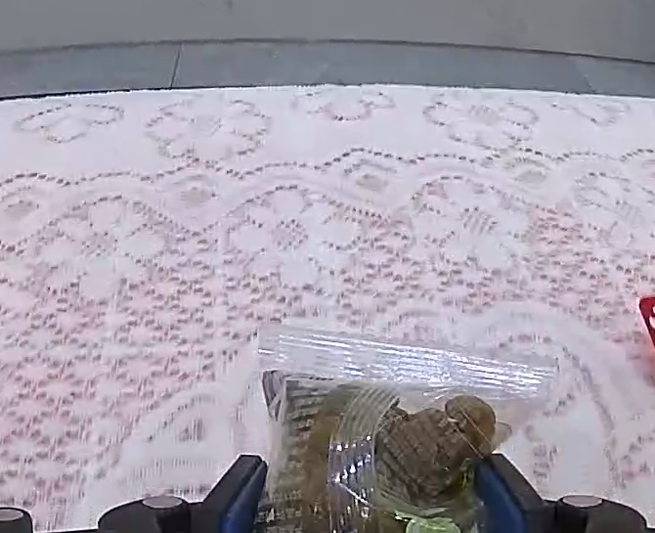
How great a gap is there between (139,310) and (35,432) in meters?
0.059

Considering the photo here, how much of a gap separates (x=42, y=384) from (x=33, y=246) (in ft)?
0.236

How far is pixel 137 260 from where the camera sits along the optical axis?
265mm

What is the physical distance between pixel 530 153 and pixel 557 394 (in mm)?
150

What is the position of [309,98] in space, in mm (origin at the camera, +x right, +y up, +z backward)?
(-10, 85, -364)

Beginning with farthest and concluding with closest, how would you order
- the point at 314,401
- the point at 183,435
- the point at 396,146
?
1. the point at 396,146
2. the point at 183,435
3. the point at 314,401

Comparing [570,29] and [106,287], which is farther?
[570,29]

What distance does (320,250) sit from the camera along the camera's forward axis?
0.274m

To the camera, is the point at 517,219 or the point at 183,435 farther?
the point at 517,219

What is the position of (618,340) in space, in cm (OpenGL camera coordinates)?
(10.3, -2.6, -24.5)

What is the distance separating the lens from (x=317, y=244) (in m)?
0.277

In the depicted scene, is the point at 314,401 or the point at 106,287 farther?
the point at 106,287

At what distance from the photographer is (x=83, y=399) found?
215 mm

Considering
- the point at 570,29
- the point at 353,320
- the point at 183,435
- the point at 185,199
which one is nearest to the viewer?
the point at 183,435

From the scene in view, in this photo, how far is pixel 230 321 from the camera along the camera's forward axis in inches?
9.60

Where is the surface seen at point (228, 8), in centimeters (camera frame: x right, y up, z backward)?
(-19.1, 48.7, -131.0)

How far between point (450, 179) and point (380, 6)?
1116 millimetres

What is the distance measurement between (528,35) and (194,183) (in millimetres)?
1252

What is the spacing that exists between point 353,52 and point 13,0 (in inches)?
26.43

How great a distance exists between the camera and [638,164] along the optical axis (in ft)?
1.108

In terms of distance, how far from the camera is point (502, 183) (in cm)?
31.5

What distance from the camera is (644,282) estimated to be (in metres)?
0.270

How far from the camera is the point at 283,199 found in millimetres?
298
